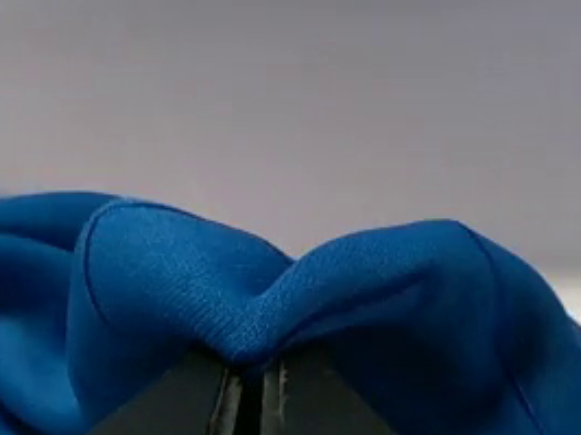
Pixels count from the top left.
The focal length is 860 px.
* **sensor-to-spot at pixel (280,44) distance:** 79.4 cm
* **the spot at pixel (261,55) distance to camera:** 80.9 cm
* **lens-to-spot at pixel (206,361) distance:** 10.9 cm
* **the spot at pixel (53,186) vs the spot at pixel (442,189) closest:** the spot at pixel (442,189)
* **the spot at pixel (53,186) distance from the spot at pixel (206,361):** 97.2 cm
